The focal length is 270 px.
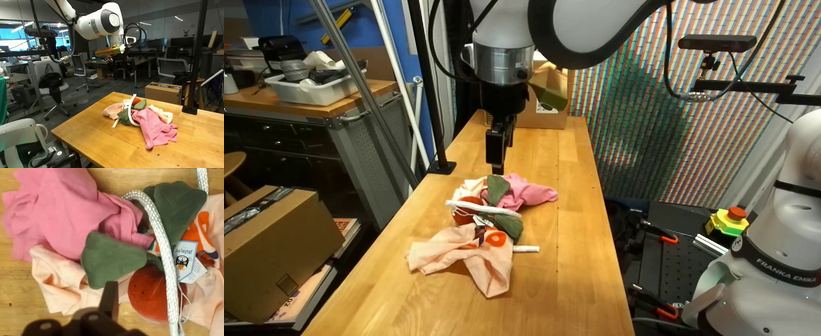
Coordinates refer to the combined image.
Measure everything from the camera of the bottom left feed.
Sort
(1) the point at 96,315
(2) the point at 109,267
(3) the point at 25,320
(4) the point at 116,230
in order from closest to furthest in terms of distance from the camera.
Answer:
1. (1) the point at 96,315
2. (2) the point at 109,267
3. (4) the point at 116,230
4. (3) the point at 25,320

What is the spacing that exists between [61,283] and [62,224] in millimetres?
117

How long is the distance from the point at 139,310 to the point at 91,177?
0.607ft

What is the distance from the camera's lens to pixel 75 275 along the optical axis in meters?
0.342

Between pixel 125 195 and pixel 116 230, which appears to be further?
pixel 125 195

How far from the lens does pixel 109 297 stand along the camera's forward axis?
0.442 feet

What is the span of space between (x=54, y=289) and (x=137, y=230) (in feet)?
0.538

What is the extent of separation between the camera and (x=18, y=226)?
38.8 cm

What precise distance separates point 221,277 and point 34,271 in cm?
27.6

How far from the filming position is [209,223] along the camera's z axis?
1.141ft

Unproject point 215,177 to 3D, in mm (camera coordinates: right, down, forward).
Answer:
(139, -100, 347)

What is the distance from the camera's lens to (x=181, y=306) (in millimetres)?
352

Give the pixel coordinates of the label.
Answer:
[187,249]

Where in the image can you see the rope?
(166, 254)

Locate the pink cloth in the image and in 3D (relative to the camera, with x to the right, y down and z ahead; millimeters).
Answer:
[62,202], at (-57, -59, 324)

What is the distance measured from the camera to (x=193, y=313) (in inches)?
15.22

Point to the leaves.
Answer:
(113, 261)

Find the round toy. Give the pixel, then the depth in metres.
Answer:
(146,294), 0.340 metres

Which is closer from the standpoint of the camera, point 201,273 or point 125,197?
point 201,273

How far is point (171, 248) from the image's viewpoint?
332 mm

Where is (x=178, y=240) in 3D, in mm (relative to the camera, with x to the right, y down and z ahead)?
(83, -14, 322)

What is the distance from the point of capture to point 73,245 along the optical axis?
330 millimetres
